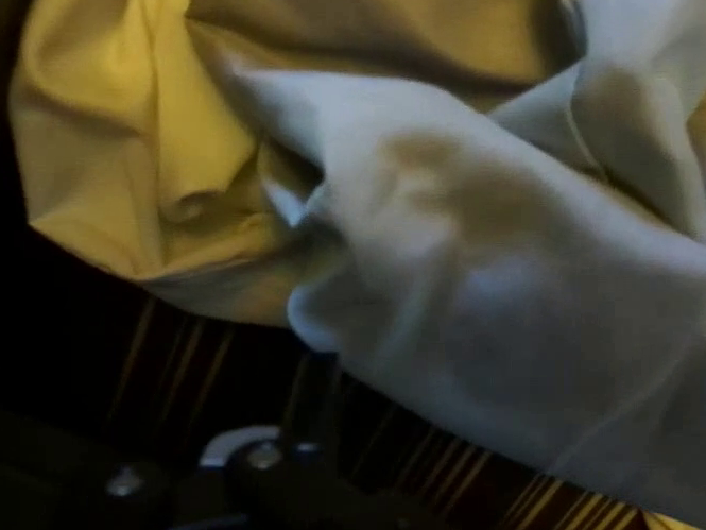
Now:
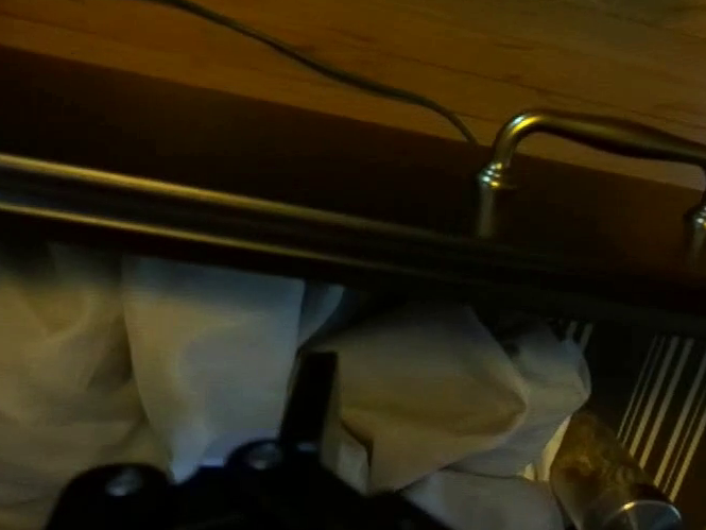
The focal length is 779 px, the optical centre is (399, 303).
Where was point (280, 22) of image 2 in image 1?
out of view
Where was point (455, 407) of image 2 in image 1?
out of view
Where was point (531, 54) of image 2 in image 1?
out of view
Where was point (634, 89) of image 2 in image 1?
out of view
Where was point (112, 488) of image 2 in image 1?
on the gripper
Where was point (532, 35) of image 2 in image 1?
out of view
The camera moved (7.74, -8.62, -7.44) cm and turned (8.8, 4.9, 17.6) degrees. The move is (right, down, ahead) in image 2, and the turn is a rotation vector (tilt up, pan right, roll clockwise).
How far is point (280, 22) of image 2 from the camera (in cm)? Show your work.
Match in image 1: out of view, so can't triangulate
Depth ~ 111.4 cm
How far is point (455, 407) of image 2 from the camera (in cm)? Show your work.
Match in image 1: out of view, so can't triangulate
Depth ~ 27.7 cm
